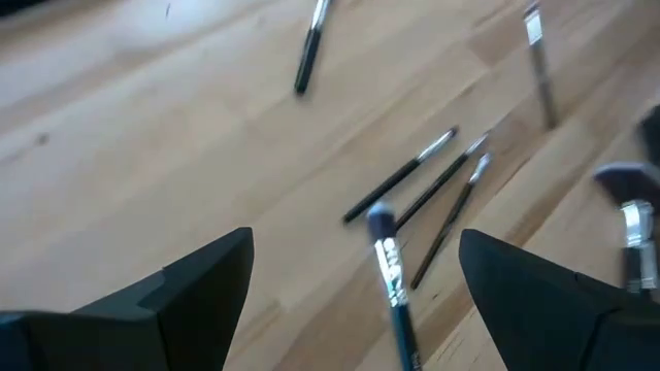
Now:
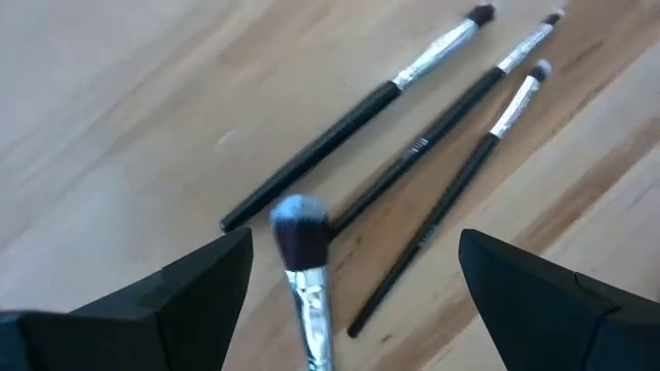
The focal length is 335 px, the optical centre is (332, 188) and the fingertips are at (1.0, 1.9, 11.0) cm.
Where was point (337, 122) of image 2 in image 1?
[393, 174]
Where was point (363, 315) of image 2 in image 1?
[418, 277]
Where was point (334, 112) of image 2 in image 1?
[391, 172]
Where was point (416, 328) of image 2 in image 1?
[452, 291]
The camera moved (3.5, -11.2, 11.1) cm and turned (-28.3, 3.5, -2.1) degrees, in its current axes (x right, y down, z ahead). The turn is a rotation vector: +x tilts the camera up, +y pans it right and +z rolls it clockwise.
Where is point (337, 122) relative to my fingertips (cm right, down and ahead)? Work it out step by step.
In image 1: (393, 174)
Lens distortion: small
Without the rotation = (393, 174) rotated by (28.3, -3.5, 2.1) degrees = (384, -7)
Shift in y = -7 - 122 = -129 px
Pixels from centre = -7 - 188 = -195 px
Depth = (focal length * move down - pixels from centre * move ahead) / shift = (335 * (-11.2) - (-195) * 11.1) / (-129) = (-3752 - (-2164.5)) / (-129) = -1587.5 / (-129) = 12.3 cm
Right of the camera = (x - centre x) * depth / focal length = (337 - 332) * 12.3 / 335 = 0.2 cm
Down from the camera = (y - centre y) * depth / focal length = (122 - 188) * 12.3 / 335 = -2.4 cm
Offset = (right, down, depth) - fingertips = (0.2, -2.4, 12.3) - (1.0, 1.9, 11.0) = (-0.8, -4.3, 1.3) cm
Between the fingers? no
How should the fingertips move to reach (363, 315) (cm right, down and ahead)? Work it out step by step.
In image 1: (418, 277)
Lens distortion: small
Without the rotation = (418, 277) rotated by (28.3, -3.5, 2.1) degrees = (395, 111)
Shift in y = 111 - 315 = -204 px
Pixels from centre = 111 - 188 = -77 px
Depth = (focal length * move down - pixels from centre * move ahead) / shift = (335 * (-11.2) - (-77) * 11.1) / (-204) = (-3752 - (-854.7)) / (-204) = -2897.3 / (-204) = 14.2 cm
Right of the camera = (x - centre x) * depth / focal length = (363 - 332) * 14.2 / 335 = 1.3 cm
Down from the camera = (y - centre y) * depth / focal length = (315 - 188) * 14.2 / 335 = 5.4 cm
Offset = (right, down, depth) - fingertips = (1.3, 5.4, 14.2) - (1.0, 1.9, 11.0) = (0.3, 3.5, 3.2) cm
Between the fingers? no
